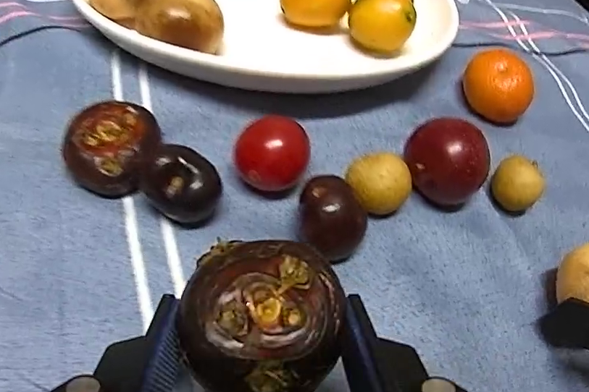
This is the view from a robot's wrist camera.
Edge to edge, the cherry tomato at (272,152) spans 2.9 cm.
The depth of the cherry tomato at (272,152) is 17.0 cm.
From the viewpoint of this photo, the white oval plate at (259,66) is 18.3 cm away.
